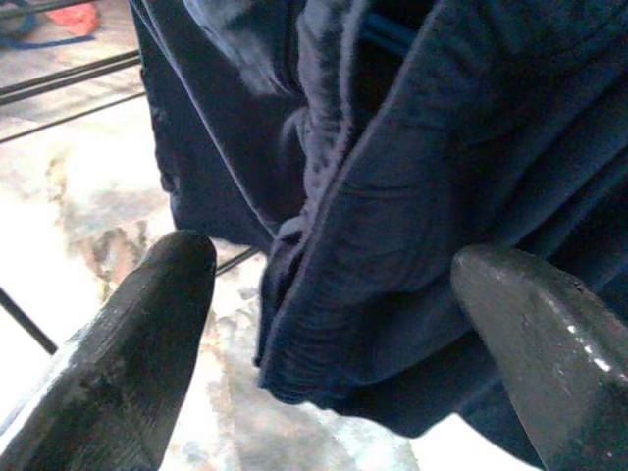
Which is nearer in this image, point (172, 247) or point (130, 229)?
point (172, 247)

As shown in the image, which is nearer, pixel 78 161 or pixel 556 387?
pixel 556 387

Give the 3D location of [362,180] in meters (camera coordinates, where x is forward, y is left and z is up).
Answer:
(0.103, -0.011, 0.014)

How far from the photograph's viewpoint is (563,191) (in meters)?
0.10

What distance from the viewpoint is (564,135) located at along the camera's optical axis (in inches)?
3.91

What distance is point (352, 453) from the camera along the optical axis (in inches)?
26.40

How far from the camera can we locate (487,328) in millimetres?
89

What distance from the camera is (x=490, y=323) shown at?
8.8cm

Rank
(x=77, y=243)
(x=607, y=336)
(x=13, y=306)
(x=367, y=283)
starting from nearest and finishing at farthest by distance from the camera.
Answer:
1. (x=607, y=336)
2. (x=367, y=283)
3. (x=13, y=306)
4. (x=77, y=243)

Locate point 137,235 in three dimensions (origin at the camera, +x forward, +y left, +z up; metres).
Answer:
(0.856, 0.387, -0.002)

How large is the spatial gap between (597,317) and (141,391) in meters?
0.07

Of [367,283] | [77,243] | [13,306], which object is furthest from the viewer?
[77,243]

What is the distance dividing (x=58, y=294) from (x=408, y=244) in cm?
84.8

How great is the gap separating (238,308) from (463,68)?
75.3cm

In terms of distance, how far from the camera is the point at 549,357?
68 mm

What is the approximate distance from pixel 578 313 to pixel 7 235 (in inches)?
40.20

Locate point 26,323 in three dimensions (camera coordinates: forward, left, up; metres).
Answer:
(0.645, 0.472, -0.143)

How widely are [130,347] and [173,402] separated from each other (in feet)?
0.07

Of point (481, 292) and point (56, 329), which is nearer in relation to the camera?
point (481, 292)

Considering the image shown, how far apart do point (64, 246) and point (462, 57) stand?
929 mm

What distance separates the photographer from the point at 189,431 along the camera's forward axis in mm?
657

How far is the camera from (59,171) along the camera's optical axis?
0.91 m

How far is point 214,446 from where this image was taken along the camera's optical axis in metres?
0.65
